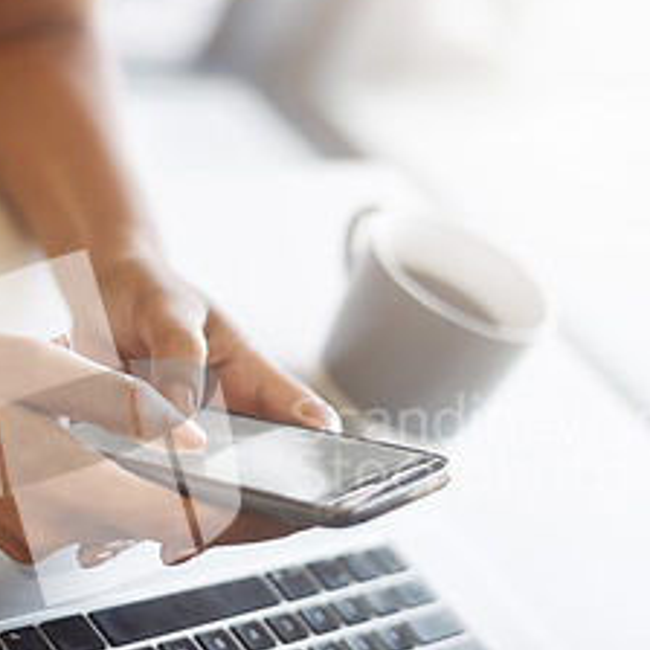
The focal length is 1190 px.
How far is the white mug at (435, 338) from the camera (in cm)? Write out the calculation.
Endpoints: (345, 242), (549, 321)
Physical size: about 11.3 cm
Apparent size = sqrt((549 - 345)^2 + (321 - 242)^2) = 219 px
Distance = focal length * physical size / apparent size = 1190 * 11.3 / 219 = 61.4 cm
